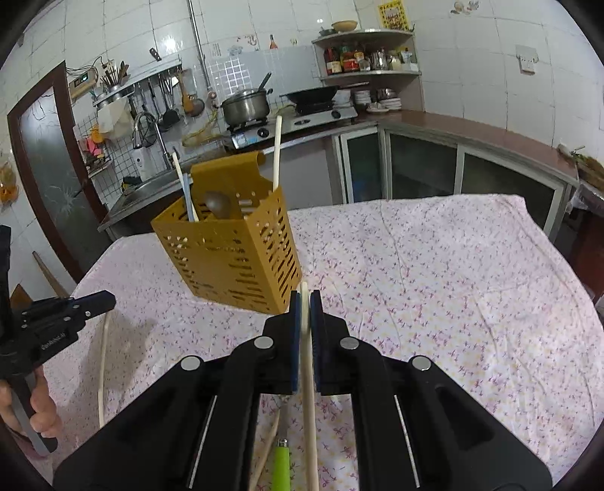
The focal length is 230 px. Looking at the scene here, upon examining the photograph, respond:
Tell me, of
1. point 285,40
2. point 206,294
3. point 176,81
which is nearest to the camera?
point 206,294

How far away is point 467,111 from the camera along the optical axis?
1.058 meters

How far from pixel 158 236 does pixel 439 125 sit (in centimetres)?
127.8

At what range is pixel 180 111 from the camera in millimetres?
1108

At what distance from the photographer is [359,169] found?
128.1cm

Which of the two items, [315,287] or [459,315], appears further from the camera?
[315,287]

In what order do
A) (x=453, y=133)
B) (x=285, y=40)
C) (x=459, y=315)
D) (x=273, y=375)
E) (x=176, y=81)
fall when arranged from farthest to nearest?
(x=285, y=40) > (x=176, y=81) > (x=453, y=133) > (x=459, y=315) > (x=273, y=375)

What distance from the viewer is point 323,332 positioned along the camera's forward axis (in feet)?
0.298

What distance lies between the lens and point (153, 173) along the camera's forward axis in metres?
1.209

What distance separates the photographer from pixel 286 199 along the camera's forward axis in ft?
4.018

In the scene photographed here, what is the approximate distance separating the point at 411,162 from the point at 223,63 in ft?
4.311

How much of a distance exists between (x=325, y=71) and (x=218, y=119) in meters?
0.885

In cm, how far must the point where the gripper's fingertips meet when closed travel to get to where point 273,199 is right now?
13.2

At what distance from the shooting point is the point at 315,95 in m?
1.127

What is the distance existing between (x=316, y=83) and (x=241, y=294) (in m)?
1.750

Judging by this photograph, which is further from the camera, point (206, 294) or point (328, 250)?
point (328, 250)

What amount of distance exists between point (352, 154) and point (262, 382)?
1.284 meters

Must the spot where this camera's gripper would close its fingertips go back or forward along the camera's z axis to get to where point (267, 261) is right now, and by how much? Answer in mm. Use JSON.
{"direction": "forward", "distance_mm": 98}

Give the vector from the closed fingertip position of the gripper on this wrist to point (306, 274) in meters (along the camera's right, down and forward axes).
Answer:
(0.006, 0.009, 0.181)

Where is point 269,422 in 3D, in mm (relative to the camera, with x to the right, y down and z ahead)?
(-29, 163, 161)

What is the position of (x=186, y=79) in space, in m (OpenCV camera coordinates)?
(-0.690, -0.966, 1.024)

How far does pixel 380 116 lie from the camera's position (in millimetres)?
1260

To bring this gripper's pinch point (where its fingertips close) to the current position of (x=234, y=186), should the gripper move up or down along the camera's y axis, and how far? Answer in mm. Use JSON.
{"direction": "up", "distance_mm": 101}

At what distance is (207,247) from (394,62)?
1.702 m

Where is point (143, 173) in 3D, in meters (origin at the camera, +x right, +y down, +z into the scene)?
(-0.974, -0.415, 1.151)

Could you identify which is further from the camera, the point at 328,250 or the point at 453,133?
the point at 453,133

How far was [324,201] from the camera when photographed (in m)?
1.353
